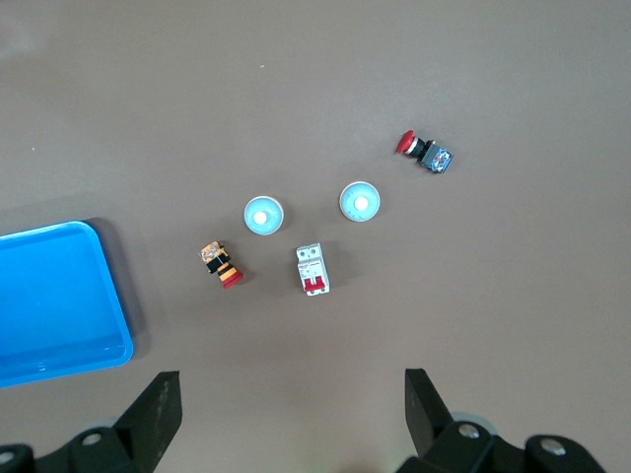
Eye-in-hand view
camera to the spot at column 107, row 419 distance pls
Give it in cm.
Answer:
72.2cm from the camera.
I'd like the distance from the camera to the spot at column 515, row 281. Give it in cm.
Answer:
About 63.5cm from the camera.
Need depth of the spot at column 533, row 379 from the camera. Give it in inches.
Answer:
Roughly 26.3in from the viewpoint.
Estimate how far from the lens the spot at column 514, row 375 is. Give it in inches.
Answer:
About 26.3in from the camera.
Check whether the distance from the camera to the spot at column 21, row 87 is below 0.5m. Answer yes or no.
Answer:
No.
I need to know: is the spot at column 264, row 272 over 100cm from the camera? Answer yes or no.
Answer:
No.
